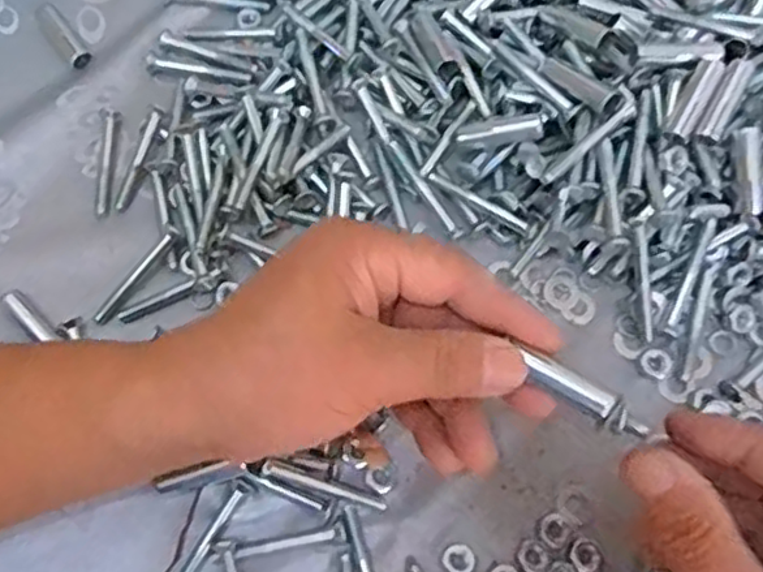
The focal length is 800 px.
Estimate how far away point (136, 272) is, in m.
0.37
